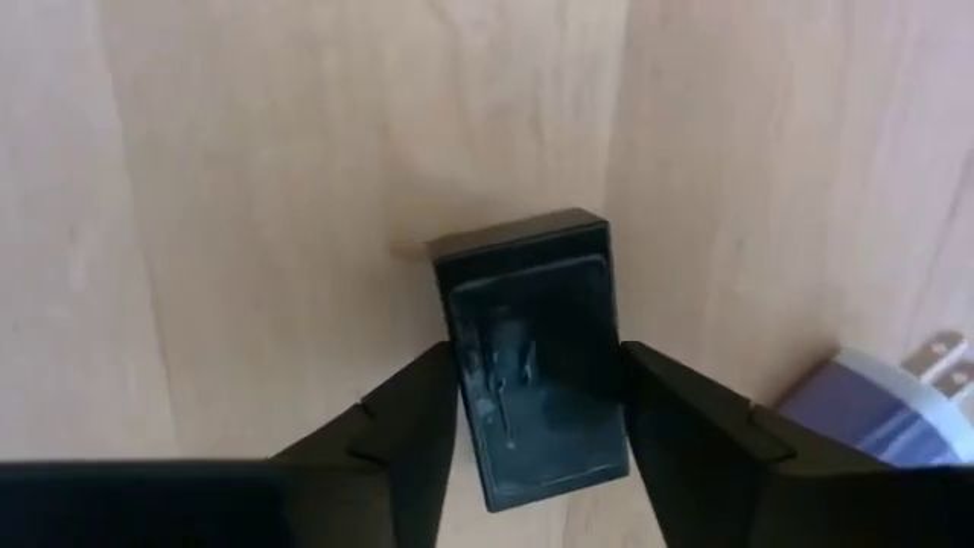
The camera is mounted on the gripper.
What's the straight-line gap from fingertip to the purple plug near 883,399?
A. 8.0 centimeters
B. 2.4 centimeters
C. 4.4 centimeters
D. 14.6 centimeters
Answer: A.
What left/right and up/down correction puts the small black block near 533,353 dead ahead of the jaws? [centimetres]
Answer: Left: 0.2 centimeters; up: 0.7 centimeters.
